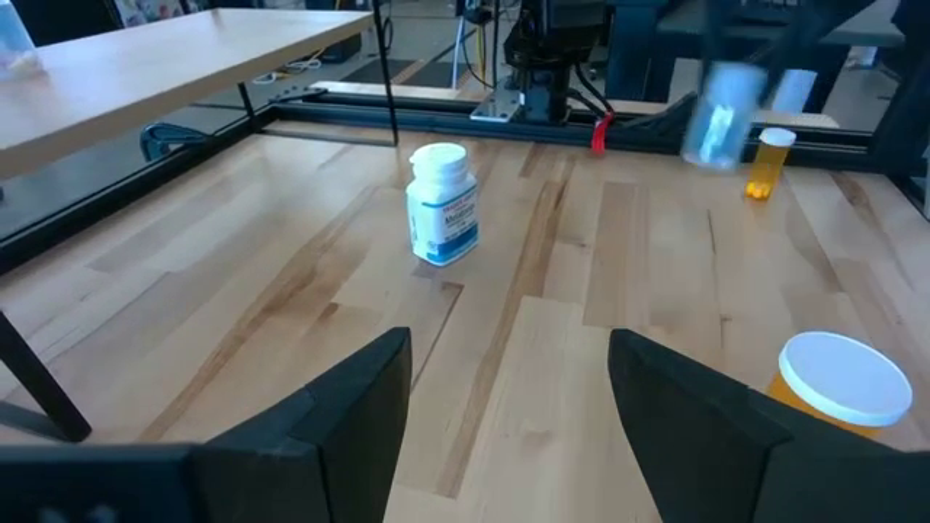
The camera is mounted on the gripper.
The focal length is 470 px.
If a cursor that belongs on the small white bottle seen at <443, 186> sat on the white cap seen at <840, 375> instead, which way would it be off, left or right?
right
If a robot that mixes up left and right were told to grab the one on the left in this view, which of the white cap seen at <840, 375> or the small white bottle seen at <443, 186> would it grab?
the white cap
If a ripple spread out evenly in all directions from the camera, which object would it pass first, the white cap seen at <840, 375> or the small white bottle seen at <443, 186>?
the white cap
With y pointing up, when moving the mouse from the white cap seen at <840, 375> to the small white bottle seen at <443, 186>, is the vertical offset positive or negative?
positive
